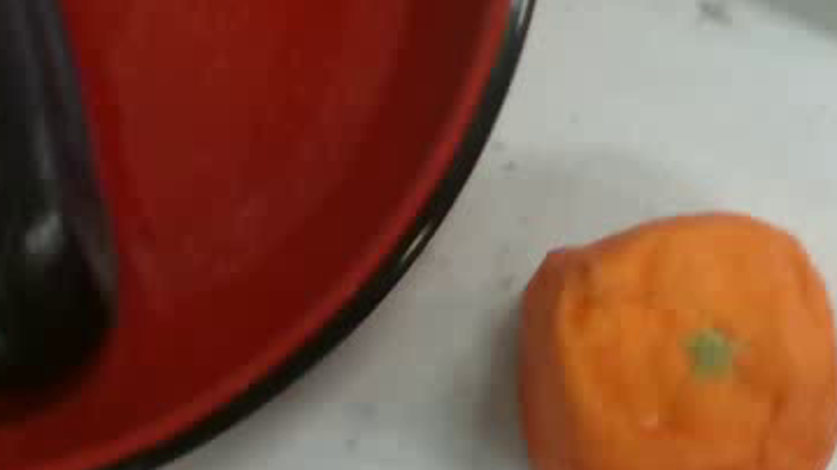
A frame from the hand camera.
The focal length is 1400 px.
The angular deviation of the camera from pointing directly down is 12°.
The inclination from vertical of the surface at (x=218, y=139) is 89°.
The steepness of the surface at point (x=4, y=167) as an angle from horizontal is 13°.
